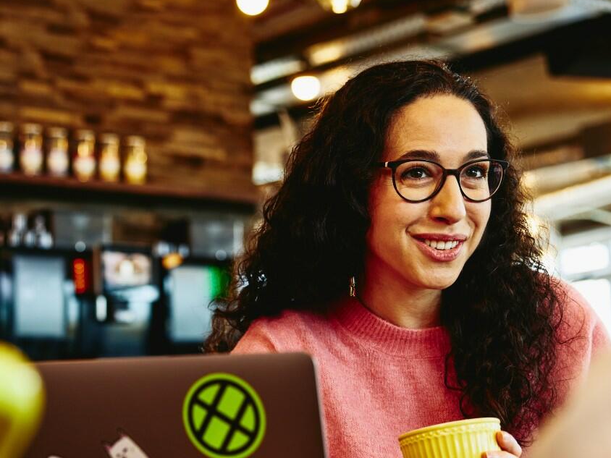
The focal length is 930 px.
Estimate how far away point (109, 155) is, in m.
4.852
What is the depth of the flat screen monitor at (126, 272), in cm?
461.3
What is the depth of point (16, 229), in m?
4.477
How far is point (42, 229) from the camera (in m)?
4.566
